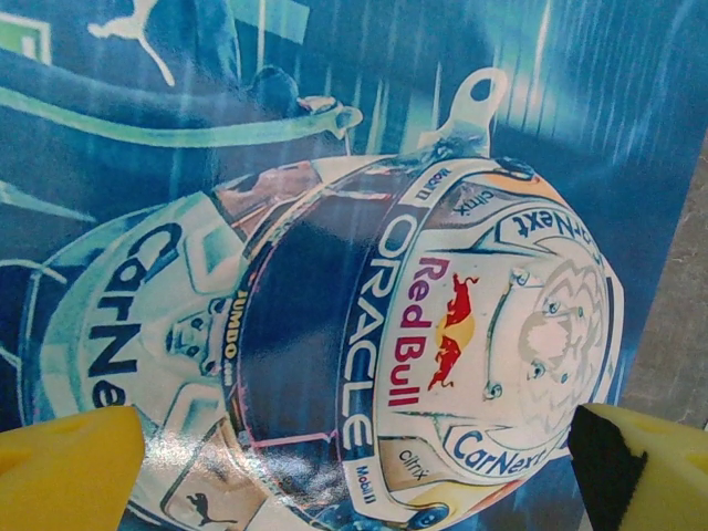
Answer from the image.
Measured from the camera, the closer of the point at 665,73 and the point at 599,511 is the point at 599,511.
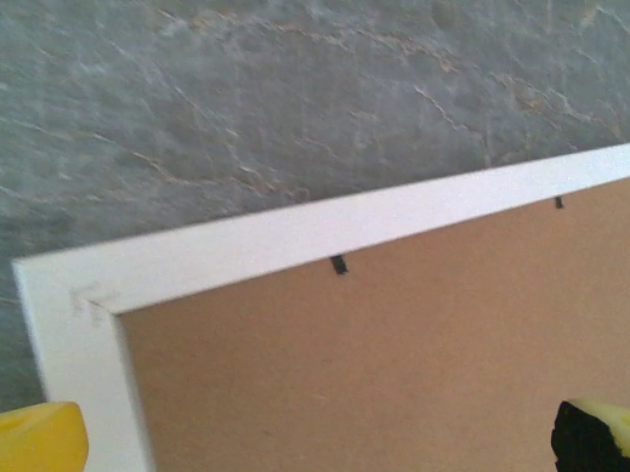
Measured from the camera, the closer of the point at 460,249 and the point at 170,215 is the point at 170,215.
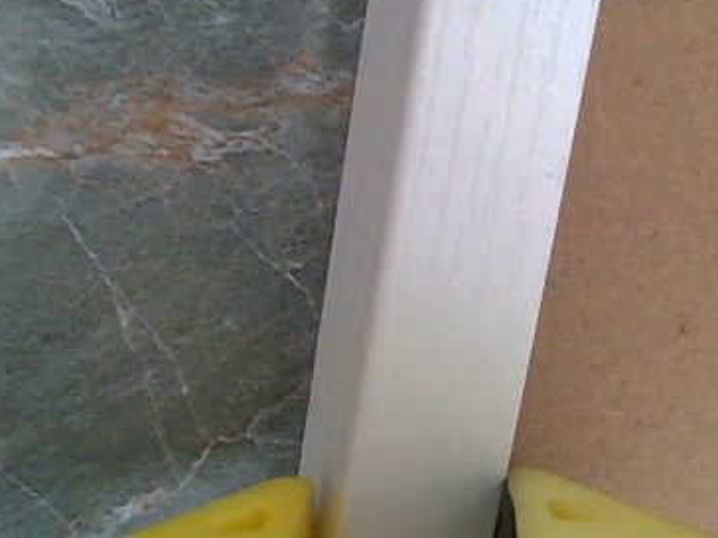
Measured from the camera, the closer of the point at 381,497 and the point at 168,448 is the point at 381,497.
